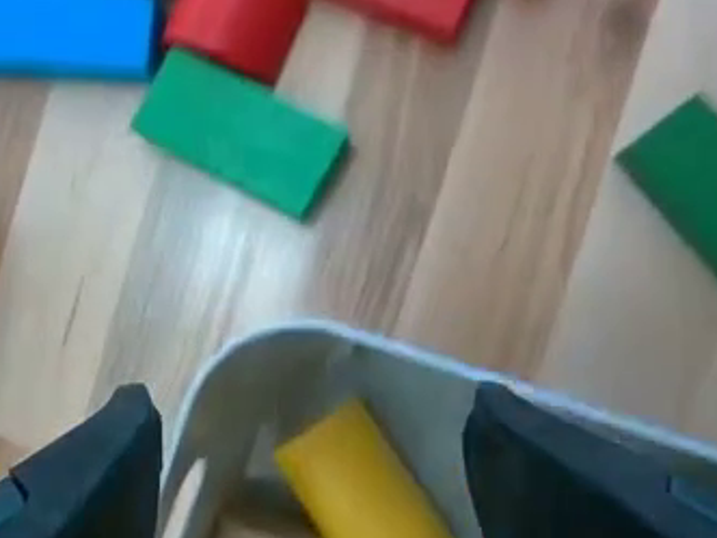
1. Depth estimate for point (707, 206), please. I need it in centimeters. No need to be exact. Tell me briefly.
Maybe 20 centimetres.
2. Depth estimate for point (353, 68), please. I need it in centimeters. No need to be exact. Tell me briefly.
Maybe 22 centimetres.
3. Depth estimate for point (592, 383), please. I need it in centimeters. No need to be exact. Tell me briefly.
Maybe 22 centimetres.
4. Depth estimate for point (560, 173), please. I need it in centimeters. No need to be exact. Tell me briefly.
Maybe 22 centimetres.
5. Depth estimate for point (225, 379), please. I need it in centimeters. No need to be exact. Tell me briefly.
Maybe 15 centimetres.
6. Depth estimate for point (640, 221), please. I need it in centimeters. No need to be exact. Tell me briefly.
Maybe 22 centimetres.
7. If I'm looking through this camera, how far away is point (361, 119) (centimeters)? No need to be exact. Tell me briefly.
Approximately 22 centimetres.
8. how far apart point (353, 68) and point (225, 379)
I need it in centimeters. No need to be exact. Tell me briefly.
I'd say 12 centimetres.
